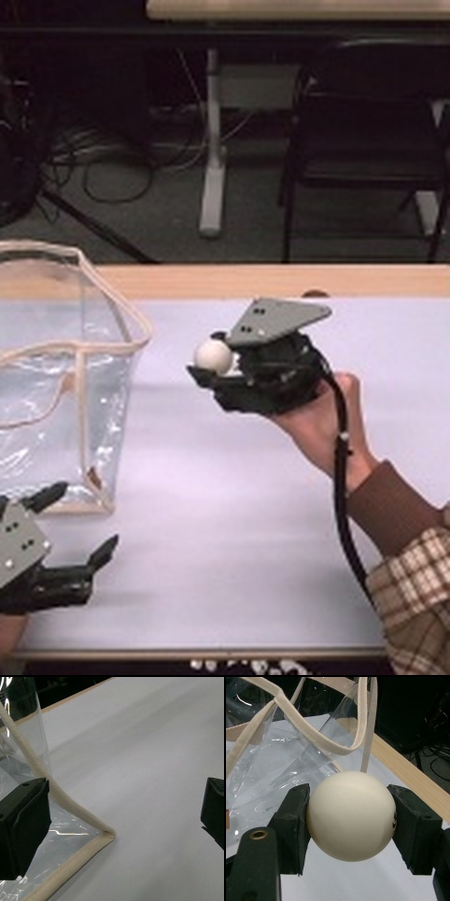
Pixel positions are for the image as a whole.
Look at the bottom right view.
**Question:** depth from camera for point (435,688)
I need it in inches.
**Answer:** 52.6 inches

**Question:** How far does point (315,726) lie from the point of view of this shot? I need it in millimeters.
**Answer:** 505 millimeters

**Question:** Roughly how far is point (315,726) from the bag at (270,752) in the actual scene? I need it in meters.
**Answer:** 0.154 meters

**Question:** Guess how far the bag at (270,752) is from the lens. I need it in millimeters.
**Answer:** 404 millimeters

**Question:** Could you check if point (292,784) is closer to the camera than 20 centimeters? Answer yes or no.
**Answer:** no

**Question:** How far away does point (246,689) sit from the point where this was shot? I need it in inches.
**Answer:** 13.0 inches

